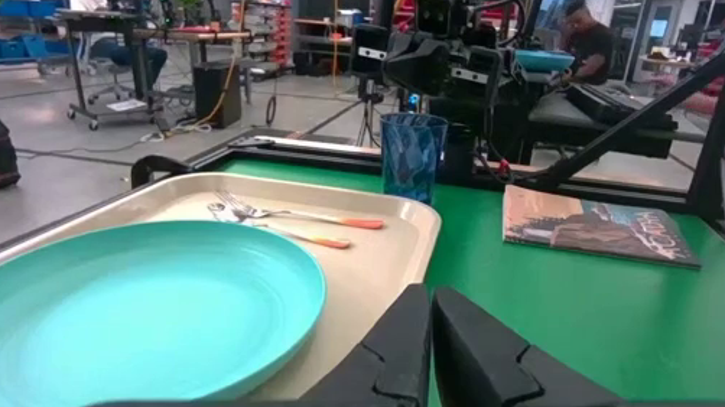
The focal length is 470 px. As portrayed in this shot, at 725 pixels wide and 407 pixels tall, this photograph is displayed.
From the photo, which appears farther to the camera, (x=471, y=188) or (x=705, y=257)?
(x=471, y=188)

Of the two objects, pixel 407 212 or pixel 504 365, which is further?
pixel 407 212

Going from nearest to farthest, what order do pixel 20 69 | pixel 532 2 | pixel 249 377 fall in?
pixel 249 377 < pixel 532 2 < pixel 20 69

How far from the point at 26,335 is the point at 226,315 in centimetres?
13.5

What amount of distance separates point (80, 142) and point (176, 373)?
436.2 centimetres

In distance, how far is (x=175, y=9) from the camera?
5012mm

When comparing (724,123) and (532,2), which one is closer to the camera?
(724,123)

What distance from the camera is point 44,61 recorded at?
17.033 feet

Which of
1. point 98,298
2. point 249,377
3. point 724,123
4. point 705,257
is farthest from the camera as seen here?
point 724,123

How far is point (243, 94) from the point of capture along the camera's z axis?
5381 mm

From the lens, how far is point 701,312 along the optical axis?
0.408m

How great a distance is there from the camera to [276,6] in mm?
5511

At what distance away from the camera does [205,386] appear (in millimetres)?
301

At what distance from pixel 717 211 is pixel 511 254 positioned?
1.140 feet

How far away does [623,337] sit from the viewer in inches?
14.68

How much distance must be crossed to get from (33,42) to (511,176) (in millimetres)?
5974

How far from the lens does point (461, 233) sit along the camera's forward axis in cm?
55.4

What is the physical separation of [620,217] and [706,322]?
8.95 inches

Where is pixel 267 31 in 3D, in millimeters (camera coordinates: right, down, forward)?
(-1080, -1983, 5525)

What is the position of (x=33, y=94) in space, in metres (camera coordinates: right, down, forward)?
(-3.646, -1.208, 5.428)

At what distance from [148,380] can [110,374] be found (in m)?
0.026

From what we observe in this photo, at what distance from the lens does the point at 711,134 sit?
615 mm

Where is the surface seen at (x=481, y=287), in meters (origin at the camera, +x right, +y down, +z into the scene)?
(0.115, 0.081, 0.441)
